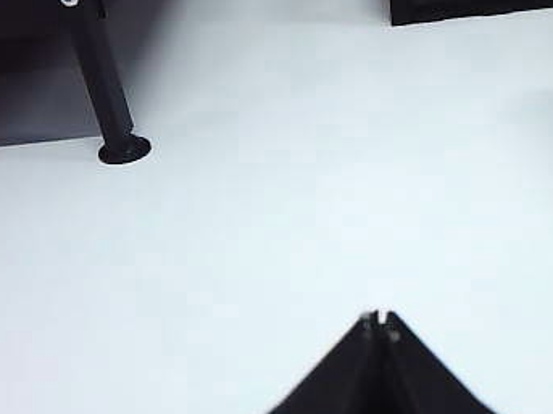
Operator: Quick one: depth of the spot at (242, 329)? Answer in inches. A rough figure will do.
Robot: 12
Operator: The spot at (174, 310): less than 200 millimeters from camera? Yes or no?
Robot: no
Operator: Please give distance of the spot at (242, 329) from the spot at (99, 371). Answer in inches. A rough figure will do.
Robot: 2
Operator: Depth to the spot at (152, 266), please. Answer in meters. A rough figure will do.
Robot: 0.34
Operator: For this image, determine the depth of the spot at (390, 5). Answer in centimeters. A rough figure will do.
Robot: 56
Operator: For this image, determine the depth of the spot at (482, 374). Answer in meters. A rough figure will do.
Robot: 0.26
